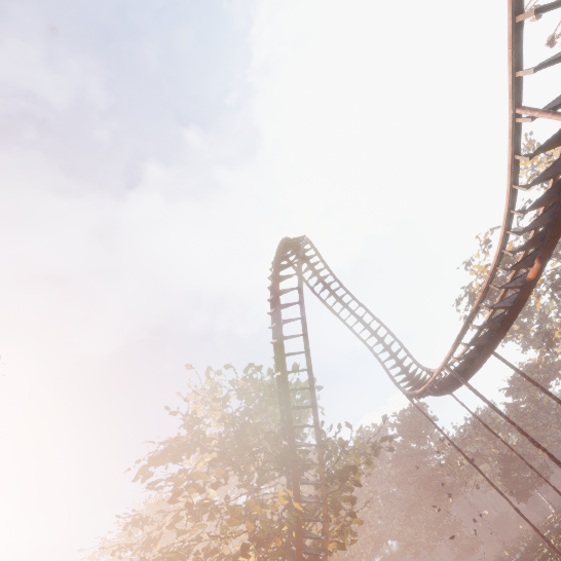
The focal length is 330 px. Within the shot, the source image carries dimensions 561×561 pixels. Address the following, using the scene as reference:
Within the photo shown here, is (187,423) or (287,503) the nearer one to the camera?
(287,503)

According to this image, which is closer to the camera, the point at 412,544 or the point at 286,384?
the point at 286,384

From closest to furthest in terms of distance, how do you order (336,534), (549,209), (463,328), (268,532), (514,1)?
1. (514,1)
2. (549,209)
3. (463,328)
4. (268,532)
5. (336,534)

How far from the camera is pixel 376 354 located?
85.0 ft

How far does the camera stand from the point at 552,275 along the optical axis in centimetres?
3960

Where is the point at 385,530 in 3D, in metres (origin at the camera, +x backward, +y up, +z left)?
(-72.96, -58.65, -24.74)

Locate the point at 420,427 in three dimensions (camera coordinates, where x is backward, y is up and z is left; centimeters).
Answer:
(-6299, -2958, -2811)

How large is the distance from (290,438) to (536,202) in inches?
544

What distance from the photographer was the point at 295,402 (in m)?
22.6

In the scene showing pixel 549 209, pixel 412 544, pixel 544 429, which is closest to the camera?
pixel 549 209

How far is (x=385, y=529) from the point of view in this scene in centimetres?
6959

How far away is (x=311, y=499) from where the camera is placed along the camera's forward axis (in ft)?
51.4

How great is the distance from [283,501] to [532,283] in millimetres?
13778

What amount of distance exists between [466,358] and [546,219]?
6129 mm

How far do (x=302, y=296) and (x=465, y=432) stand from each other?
61.2 meters

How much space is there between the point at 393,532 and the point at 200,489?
7768 centimetres

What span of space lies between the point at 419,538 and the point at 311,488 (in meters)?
29.2

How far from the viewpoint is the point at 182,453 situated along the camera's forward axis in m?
19.8

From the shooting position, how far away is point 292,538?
608 inches

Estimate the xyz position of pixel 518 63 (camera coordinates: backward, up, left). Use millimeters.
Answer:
(-6874, 4513, -4984)

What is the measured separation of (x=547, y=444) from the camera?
5622 cm

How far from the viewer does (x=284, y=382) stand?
16.4 metres

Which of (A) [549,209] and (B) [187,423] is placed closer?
(A) [549,209]
